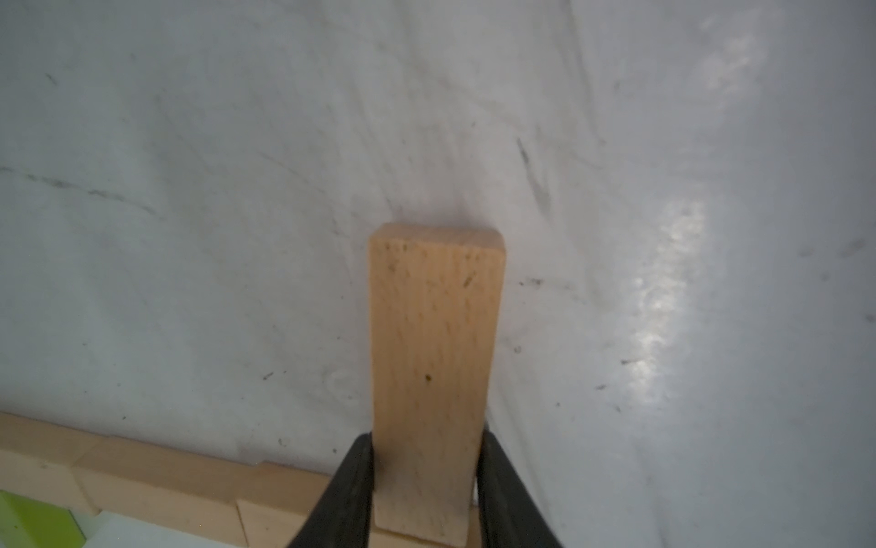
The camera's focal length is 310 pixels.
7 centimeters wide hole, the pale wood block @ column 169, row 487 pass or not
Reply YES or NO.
YES
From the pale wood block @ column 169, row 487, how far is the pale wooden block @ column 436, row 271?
13.2 centimeters
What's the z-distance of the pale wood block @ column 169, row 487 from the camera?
11.4 centimeters
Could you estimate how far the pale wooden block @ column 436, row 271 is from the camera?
6.4 centimeters
